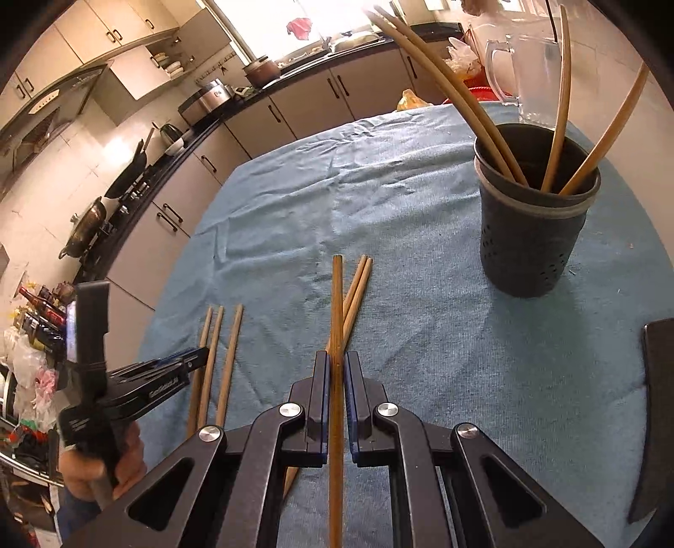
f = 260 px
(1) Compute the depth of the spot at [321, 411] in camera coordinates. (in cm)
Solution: Maybe 8.2 cm.
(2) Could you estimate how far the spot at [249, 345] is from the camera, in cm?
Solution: The spot at [249, 345] sits about 24.0 cm away.
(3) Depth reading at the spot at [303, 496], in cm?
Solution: 14.5 cm, roughly.
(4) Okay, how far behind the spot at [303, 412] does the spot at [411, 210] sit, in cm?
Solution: by 16.4 cm
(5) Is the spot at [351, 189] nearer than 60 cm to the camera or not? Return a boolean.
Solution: True
